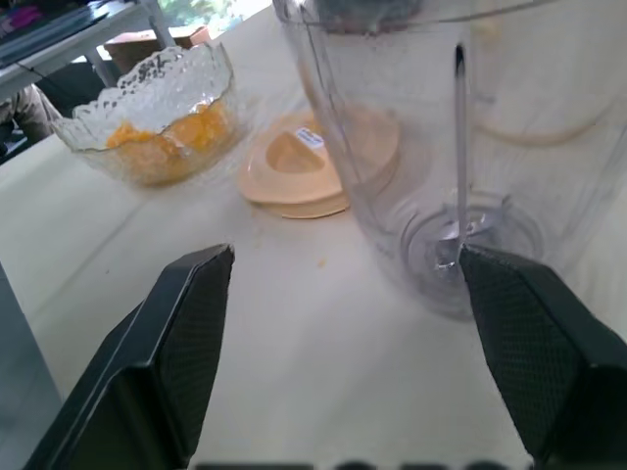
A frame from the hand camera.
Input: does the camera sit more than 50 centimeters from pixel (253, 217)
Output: no
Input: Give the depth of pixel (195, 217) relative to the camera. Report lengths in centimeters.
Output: 34.2
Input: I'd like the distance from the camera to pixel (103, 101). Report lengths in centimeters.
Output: 43.1
